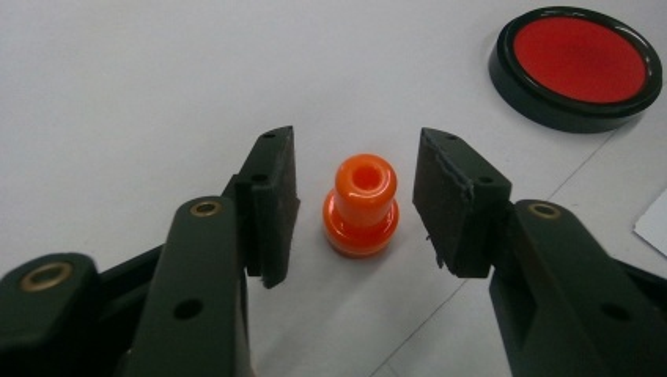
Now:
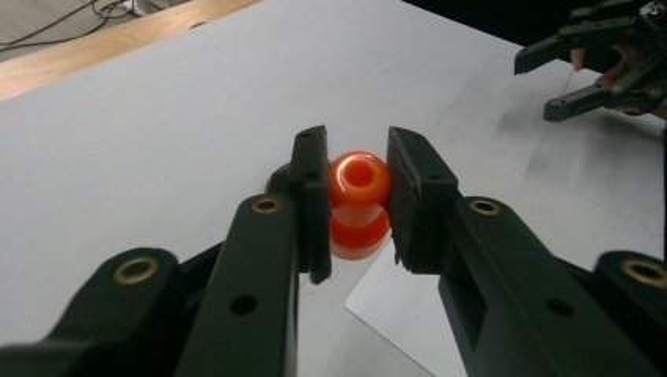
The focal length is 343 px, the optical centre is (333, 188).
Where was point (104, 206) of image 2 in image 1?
[273, 46]
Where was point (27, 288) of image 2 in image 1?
[192, 129]
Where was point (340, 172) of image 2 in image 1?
moved
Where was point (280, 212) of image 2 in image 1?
on the gripper
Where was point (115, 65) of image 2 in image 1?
out of view
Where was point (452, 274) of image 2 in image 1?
on the gripper
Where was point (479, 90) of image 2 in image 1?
out of view
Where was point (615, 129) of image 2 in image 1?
out of view
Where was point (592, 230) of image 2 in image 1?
out of view
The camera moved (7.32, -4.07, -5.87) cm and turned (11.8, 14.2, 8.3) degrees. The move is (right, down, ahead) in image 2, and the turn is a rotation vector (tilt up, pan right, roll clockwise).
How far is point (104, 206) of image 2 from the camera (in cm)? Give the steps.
Same point in image 1: (273, 46)
Lens distortion: small
Without the rotation = (273, 46) rotated by (-11.8, -14.2, -8.3) degrees = (170, 132)
Parallax in y = 132 − 206 = -74 px
Pixels from centre = 132 − 188 = -56 px
Depth = (focal length × move down − pixels from centre × move ahead) / parallax = (343 × (-4.07) − (-56) × (-5.87)) / (-74) = (-1396.01 − 328.72) / (-74) = -1724.73 / (-74) = 23.3 cm
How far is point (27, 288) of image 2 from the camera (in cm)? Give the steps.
Same point in image 1: (192, 129)
Lens distortion: small
Without the rotation = (192, 129) rotated by (-11.8, -14.2, -8.3) degrees = (78, 228)
Parallax in y = 228 − 288 = -60 px
Pixels from centre = 228 − 188 = 40 px
Depth = (focal length × move down − pixels from centre × move ahead) / parallax = (343 × (-4.07) − 40 × (-5.87)) / (-60) = (-1396.01 − (-234.8)) / (-60) = -1161.21 / (-60) = 19.4 cm
